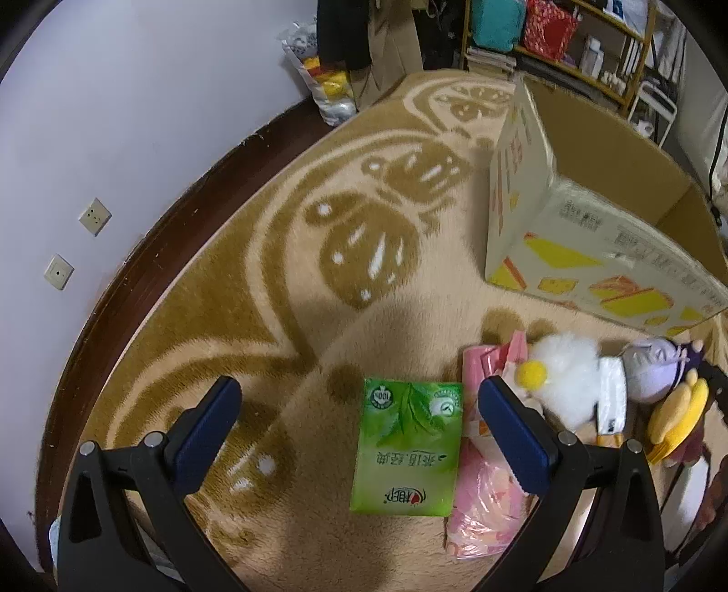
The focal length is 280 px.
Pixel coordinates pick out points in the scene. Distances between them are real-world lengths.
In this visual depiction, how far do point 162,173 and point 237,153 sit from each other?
312mm

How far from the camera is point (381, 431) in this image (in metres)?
0.127

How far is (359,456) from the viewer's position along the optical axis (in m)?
0.123

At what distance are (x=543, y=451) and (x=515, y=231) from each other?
0.119 metres

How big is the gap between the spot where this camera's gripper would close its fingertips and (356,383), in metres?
0.039

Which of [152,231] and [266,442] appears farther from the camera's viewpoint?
[152,231]

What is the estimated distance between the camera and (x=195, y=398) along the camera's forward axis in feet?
0.560

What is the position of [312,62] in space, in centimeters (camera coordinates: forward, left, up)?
(73.5, 17.0, 84.0)

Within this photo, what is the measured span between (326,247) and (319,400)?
119 mm

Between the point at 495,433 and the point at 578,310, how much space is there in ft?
0.545

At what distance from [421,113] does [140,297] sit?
994mm

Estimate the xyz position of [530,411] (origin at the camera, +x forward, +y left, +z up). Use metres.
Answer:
(0.074, -0.056, -0.037)

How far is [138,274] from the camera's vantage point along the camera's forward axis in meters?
0.741

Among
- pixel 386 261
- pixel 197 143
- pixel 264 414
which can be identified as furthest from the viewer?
pixel 197 143

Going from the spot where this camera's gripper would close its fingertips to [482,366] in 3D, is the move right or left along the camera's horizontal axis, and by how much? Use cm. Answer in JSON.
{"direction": "right", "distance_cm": 7.0}

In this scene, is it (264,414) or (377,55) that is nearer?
(264,414)

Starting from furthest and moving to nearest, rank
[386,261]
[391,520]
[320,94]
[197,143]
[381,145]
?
[320,94] > [197,143] > [381,145] > [386,261] > [391,520]

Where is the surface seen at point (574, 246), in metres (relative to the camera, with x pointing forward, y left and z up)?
(0.121, -0.119, 0.028)

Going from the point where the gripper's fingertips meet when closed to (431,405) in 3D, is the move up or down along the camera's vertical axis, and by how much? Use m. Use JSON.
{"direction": "down", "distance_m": 0.020}

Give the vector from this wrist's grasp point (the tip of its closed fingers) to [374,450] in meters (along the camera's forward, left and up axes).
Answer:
(-0.008, -0.007, -0.040)

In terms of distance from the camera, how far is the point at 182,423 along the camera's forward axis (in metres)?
0.067

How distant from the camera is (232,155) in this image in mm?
877

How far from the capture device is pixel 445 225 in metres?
0.218

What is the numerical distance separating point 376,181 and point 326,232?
0.072 m

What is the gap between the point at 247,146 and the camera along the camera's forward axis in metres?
0.911

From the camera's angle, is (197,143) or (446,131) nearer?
(446,131)

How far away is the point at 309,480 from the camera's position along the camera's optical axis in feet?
0.455
